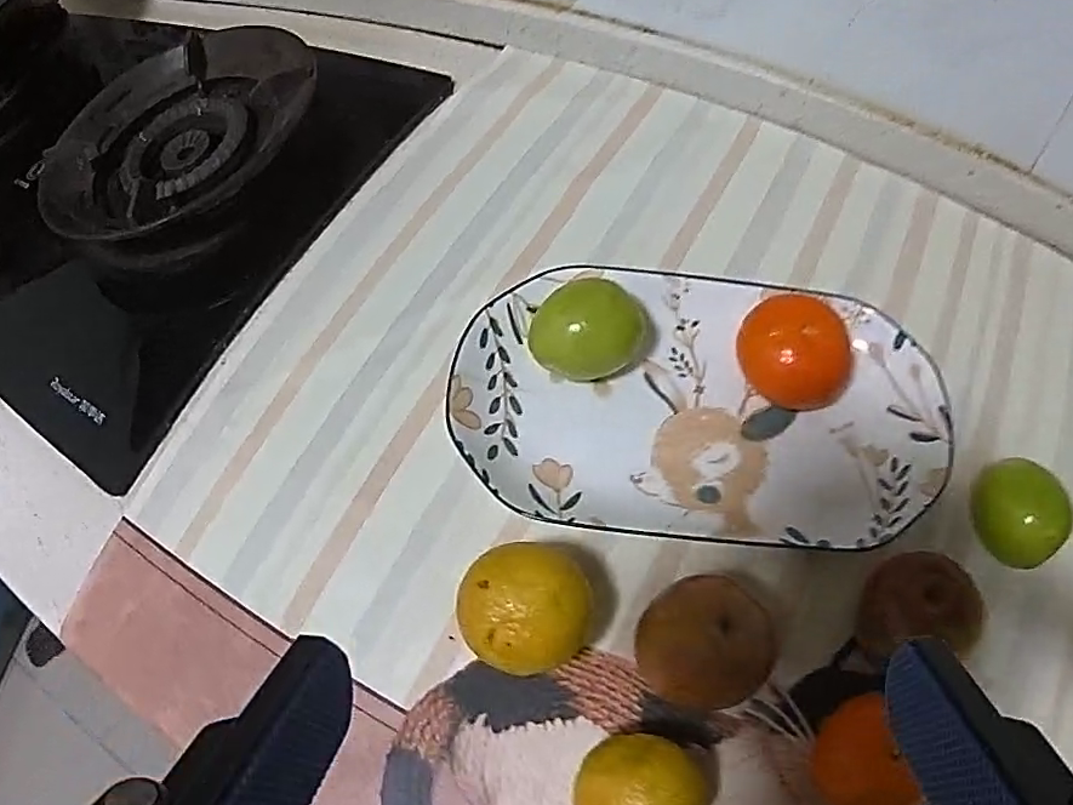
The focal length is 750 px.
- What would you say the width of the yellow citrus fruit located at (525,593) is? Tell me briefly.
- roughly 5.9cm
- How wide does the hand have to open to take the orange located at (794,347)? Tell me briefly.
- Maybe 6.1cm.
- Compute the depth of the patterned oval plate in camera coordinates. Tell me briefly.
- Depth: 40.0cm.
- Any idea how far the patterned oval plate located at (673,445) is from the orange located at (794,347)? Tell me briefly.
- It comes to 8.3cm.
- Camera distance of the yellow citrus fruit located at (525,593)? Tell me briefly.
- Roughly 31.3cm.
